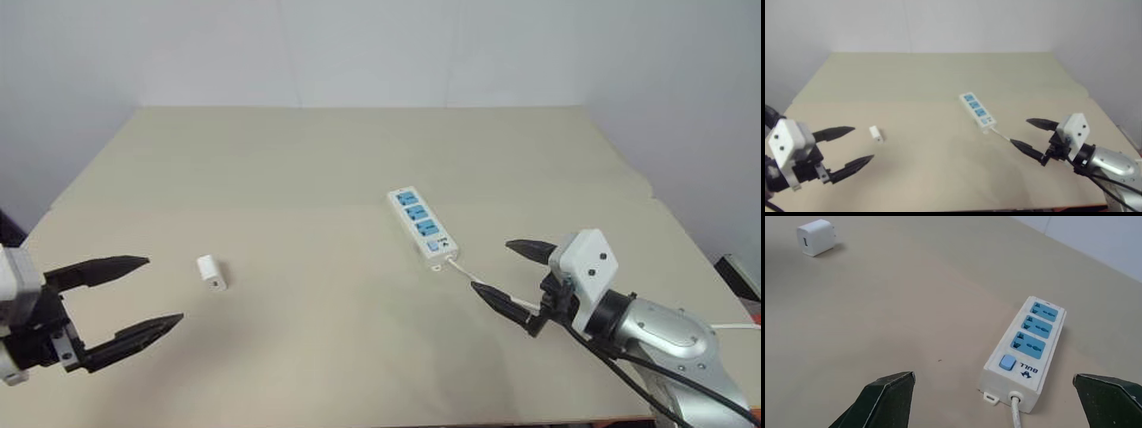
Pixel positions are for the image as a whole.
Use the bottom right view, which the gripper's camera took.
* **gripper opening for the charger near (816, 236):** 48 millimetres
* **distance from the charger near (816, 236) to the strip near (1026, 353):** 318 millimetres
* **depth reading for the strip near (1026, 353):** 264 millimetres
